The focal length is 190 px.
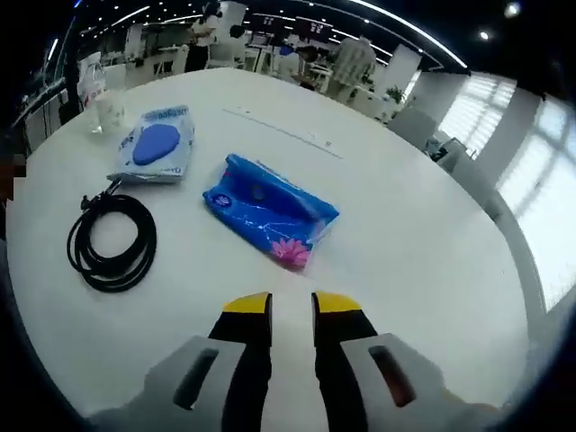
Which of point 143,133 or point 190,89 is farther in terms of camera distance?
point 190,89

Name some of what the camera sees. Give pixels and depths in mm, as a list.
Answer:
- blue pack (270,211): 200 mm

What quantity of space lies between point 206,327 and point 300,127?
418mm

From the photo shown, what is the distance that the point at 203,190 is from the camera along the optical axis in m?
0.208

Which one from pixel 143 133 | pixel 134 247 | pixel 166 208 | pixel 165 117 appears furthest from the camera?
pixel 165 117

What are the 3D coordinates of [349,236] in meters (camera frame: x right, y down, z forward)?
(0.074, 0.030, 0.232)

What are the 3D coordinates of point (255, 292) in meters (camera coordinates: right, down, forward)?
(-0.031, 0.069, 0.153)

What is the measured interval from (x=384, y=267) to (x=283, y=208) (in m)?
0.149

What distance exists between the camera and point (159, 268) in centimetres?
13.5

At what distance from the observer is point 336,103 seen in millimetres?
766

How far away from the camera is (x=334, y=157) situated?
0.360 metres

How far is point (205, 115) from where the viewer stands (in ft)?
1.095

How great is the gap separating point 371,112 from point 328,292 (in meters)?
2.987

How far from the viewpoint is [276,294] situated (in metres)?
0.158

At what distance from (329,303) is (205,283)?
0.357 ft

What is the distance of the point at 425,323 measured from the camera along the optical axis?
0.171m

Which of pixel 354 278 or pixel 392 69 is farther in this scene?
pixel 392 69

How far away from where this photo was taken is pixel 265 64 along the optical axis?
2880mm
